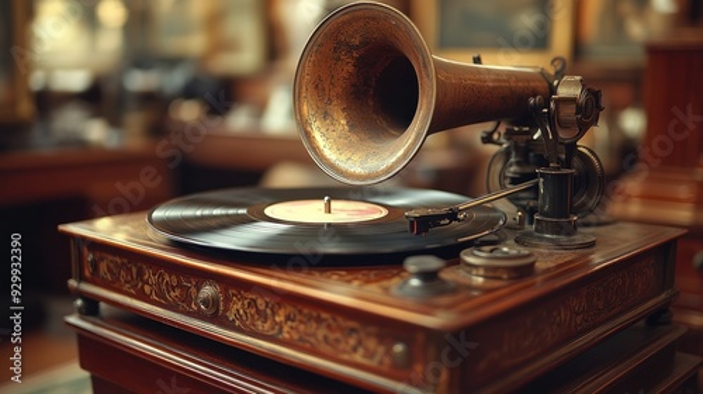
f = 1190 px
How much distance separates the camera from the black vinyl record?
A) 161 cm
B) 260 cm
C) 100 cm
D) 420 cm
C) 100 cm
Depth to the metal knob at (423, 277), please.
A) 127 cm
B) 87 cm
B) 87 cm
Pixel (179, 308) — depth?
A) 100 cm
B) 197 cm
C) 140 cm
A) 100 cm
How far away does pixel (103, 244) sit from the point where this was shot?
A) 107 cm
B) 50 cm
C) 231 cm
A) 107 cm
